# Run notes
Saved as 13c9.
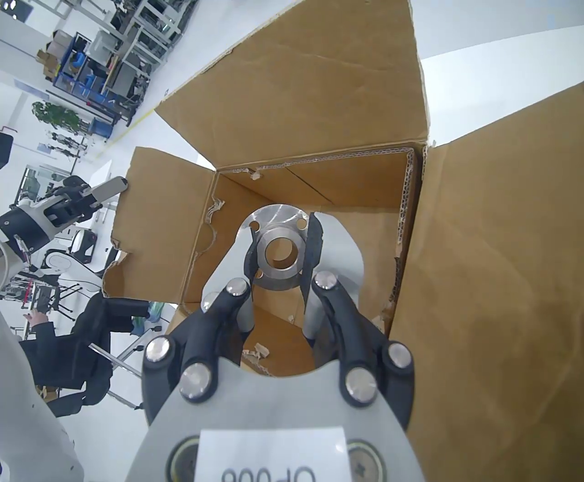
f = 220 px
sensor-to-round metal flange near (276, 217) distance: 12.9 cm.
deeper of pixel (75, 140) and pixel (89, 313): Pixel (75, 140).
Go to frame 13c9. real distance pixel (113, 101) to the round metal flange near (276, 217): 577.4 cm.
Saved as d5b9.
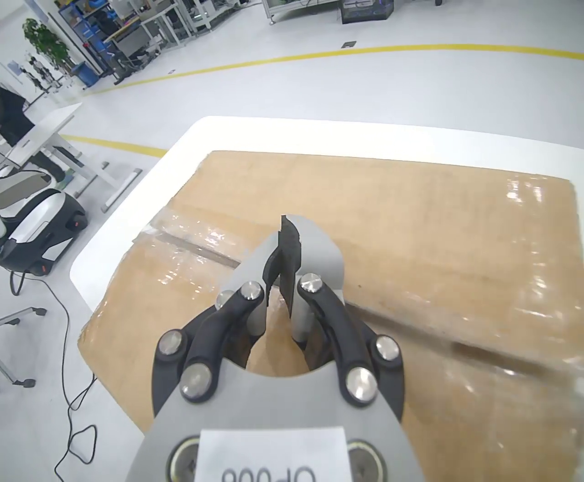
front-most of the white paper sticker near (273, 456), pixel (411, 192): The white paper sticker near (273, 456).
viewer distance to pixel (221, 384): 5.9 cm.
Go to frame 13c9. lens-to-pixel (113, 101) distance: 409.0 cm.
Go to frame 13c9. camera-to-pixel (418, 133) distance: 15.6 cm.
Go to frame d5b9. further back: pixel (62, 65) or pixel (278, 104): Pixel (62, 65).
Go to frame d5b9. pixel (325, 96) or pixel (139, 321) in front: Pixel (139, 321).
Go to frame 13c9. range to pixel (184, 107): 24.9 cm.
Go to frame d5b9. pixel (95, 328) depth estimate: 18.5 cm.
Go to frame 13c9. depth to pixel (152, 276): 32.4 cm.
